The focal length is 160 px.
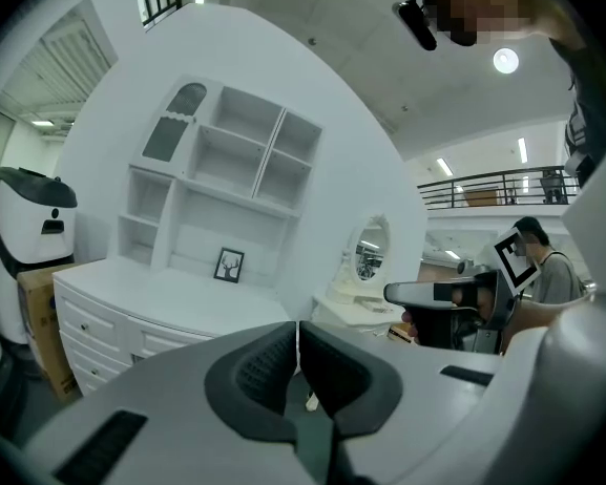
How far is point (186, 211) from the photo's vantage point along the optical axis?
0.916 meters

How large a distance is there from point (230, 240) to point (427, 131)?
6.160 meters

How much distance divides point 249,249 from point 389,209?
1604mm

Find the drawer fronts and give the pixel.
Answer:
[93,336]

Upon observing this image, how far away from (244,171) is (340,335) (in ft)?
3.959

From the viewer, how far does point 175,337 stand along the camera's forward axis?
15.38 inches

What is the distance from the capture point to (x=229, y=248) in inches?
41.14

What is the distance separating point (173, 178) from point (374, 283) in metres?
1.912

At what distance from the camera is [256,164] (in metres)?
1.079

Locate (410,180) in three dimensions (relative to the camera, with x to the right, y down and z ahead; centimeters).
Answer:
(152.8, -89.6, 194.6)

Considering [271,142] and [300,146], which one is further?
[300,146]

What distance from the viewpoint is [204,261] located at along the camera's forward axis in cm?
97.0

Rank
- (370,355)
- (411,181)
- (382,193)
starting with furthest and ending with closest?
(411,181) → (382,193) → (370,355)

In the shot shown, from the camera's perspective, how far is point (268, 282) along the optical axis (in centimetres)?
115.5

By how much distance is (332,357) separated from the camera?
0.240 ft

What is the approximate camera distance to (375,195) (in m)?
1.625

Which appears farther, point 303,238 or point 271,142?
point 303,238

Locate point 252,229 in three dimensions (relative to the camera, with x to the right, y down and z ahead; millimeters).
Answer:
(-363, -96, 1111)
